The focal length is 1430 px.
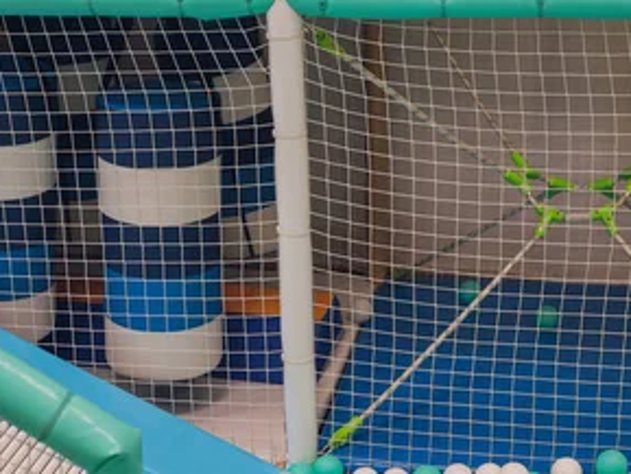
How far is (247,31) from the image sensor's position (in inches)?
146

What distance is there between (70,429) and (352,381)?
215 centimetres

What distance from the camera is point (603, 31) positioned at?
4013 mm

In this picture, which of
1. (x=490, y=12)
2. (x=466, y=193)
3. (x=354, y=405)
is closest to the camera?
(x=490, y=12)

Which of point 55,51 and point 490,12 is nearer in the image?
point 490,12

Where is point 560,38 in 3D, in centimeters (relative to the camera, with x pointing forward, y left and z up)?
(406, -69, 56)

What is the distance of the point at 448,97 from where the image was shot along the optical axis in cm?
421

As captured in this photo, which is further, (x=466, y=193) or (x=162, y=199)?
(x=466, y=193)

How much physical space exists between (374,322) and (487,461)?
0.62 m

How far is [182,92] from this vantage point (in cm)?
341

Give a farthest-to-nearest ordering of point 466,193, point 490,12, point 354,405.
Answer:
point 466,193
point 354,405
point 490,12

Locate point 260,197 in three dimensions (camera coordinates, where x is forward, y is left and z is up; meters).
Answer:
(3.78, 0.14, 0.10)

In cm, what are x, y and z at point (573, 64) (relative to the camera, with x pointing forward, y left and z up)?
(409, -74, 49)

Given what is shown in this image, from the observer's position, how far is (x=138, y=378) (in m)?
3.61

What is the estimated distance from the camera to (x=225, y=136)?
3.66 meters

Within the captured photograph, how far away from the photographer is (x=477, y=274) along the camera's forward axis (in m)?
4.16

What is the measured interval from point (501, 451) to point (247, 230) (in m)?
0.92

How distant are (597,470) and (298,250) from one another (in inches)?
34.6

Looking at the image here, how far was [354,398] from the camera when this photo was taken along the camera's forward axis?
361 centimetres

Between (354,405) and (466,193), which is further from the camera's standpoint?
(466,193)

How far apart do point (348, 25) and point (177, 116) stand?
35.6 inches

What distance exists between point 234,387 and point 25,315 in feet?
1.89

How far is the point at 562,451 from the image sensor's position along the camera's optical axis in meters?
3.45
